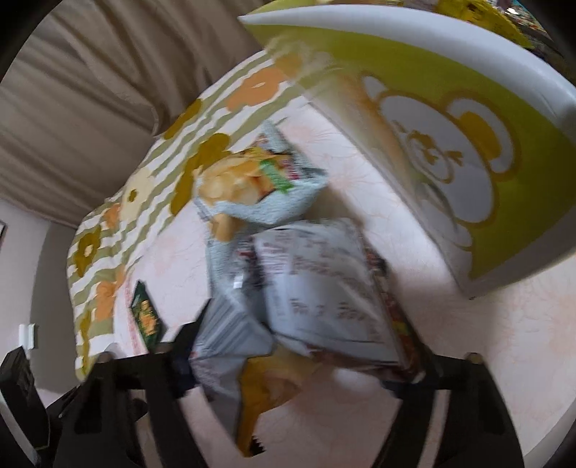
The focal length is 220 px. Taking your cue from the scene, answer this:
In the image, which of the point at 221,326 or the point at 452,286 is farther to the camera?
the point at 452,286

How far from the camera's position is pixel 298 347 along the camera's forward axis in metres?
0.069

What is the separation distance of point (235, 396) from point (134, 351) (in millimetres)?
273

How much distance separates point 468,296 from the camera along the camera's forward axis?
96mm

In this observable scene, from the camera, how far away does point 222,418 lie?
0.211 feet

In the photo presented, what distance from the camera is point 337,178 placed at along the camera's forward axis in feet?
0.552

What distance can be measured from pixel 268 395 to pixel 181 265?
0.188m

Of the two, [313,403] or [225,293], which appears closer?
[225,293]

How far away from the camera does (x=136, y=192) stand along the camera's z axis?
2.614 feet

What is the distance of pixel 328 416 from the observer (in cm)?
11.6

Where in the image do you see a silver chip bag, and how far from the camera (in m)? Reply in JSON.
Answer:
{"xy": [317, 288], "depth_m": 0.069}

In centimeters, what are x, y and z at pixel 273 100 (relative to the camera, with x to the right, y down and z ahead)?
(-4.7, -45.0, 57.4)

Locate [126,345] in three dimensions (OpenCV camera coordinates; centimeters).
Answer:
(-24.5, 15.0, 24.5)

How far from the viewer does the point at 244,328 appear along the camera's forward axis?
0.074m

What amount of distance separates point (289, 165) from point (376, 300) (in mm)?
89

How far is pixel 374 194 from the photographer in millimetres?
149

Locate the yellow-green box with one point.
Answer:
(468, 162)

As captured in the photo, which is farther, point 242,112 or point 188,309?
point 242,112
